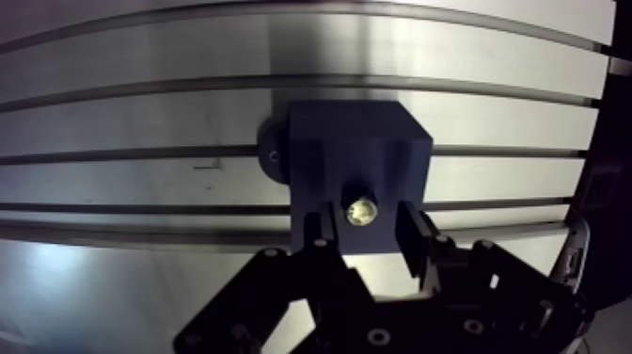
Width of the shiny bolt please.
1.6 cm
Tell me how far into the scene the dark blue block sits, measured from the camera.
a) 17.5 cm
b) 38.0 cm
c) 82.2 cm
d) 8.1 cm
a) 17.5 cm
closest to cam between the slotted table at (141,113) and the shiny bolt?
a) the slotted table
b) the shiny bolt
b) the shiny bolt
